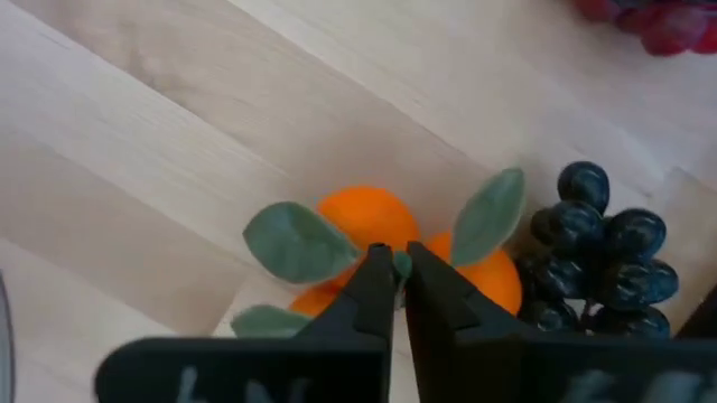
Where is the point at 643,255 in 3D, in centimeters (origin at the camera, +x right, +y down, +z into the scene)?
(9.8, 1.9, 12.2)

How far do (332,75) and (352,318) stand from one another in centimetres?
11.7

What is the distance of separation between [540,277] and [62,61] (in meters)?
0.21

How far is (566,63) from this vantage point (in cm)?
15.4

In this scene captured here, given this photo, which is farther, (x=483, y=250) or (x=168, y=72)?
(x=168, y=72)

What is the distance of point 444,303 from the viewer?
2.71 inches

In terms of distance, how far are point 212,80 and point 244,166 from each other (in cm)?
3.9

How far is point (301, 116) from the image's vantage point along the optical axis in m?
0.16

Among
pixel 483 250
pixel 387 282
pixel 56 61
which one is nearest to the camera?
pixel 387 282

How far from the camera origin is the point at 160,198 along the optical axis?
0.16m

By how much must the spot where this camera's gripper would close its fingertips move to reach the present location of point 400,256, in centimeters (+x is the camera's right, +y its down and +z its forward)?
(0.1, -0.4, -1.4)

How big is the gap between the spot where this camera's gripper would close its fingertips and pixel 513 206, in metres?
0.05

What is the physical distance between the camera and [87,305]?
0.17m

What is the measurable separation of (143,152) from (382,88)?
0.351 feet

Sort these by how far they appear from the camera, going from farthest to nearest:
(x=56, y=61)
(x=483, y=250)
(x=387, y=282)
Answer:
(x=56, y=61) → (x=483, y=250) → (x=387, y=282)

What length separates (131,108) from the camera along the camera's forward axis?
0.507 feet

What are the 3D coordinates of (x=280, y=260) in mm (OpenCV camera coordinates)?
(-28, 22, 132)

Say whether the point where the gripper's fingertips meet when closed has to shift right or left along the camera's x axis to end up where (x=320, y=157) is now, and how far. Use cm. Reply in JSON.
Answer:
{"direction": "left", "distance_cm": 2.6}

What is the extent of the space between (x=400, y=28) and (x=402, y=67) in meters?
0.02

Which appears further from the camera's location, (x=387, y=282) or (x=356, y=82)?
(x=356, y=82)

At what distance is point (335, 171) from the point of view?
0.522 feet

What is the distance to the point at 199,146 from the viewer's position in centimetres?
15.7

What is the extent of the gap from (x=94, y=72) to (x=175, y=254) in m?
0.09

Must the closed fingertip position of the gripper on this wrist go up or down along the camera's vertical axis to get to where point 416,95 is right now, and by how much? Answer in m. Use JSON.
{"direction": "up", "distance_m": 0.063}

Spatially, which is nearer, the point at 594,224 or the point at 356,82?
the point at 594,224

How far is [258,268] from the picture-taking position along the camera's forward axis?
16.4 centimetres

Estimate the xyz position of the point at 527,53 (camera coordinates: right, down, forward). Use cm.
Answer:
(7.3, -6.3, 15.4)
